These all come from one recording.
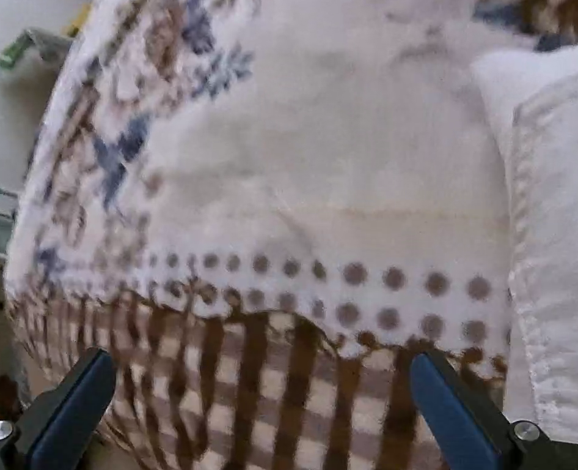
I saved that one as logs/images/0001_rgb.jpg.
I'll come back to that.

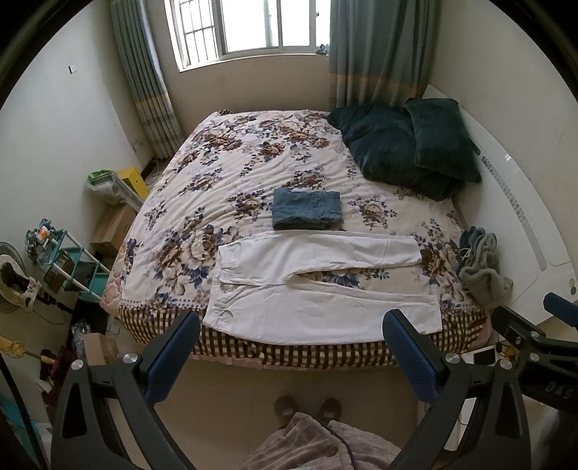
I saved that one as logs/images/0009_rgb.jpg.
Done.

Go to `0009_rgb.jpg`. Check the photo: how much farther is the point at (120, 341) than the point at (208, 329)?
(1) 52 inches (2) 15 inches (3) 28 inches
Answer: (2)
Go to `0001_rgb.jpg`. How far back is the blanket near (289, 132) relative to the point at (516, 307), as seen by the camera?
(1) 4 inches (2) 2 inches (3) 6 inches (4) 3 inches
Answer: (1)
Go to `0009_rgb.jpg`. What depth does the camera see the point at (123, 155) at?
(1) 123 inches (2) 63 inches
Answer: (2)
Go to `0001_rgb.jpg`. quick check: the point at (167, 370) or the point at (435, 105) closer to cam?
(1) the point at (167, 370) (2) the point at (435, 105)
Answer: (2)
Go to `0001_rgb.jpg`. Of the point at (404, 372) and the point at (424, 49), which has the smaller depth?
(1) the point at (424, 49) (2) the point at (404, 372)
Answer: (2)
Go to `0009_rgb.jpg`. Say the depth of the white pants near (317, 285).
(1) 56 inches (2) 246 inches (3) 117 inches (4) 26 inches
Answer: (4)
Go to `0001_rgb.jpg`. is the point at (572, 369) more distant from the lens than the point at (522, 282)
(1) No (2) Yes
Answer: (1)
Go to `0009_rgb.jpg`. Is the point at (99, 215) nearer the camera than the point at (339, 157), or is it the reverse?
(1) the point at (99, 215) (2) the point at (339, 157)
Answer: (2)
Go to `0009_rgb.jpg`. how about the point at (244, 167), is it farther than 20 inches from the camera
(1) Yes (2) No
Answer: (1)
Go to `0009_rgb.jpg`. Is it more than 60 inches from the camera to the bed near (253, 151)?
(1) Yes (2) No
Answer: (2)
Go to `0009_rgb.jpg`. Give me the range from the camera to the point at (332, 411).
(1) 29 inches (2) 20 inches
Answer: (1)
